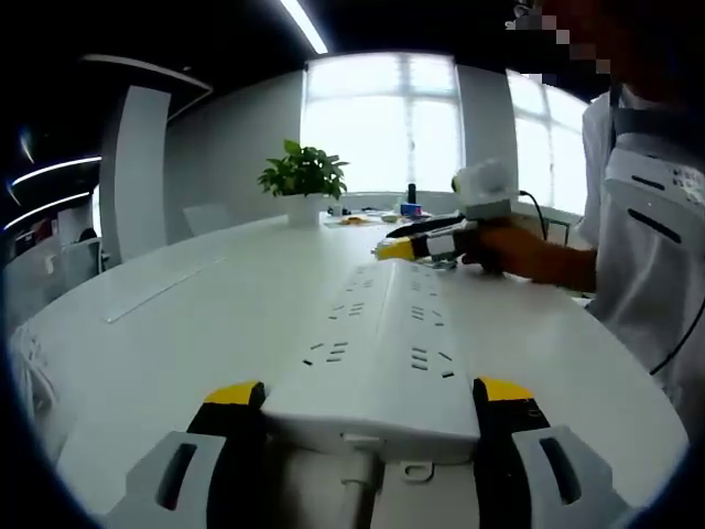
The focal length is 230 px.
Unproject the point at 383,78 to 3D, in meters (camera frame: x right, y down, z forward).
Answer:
(0.246, -2.192, 1.924)

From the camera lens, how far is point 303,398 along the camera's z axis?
0.084 metres

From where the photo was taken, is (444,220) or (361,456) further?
(444,220)

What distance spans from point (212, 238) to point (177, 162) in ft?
9.538

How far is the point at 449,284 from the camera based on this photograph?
0.872 feet

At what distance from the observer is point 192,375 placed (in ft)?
0.362

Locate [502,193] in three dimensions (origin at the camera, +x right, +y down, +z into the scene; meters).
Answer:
(0.170, -0.098, 0.233)

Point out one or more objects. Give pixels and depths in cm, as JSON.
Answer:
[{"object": "green potted plant", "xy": [303, 182], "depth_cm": 83.8}, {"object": "white worktop", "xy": [198, 320], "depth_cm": 17.8}, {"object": "long white plastic power strip", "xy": [380, 331], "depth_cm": 12.7}]

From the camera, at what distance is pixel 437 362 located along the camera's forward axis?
0.108 metres

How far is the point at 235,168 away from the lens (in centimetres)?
228.2

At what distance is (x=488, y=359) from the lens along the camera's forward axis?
13.2 cm

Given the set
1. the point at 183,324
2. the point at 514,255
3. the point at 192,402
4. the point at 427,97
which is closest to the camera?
the point at 192,402

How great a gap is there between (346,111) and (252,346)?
2.705m

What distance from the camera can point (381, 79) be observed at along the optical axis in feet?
6.341

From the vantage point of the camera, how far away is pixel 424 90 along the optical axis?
6.354 feet

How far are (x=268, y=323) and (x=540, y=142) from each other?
3283 mm

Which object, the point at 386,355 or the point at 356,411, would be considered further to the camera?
the point at 386,355

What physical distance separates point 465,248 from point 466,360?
172 millimetres
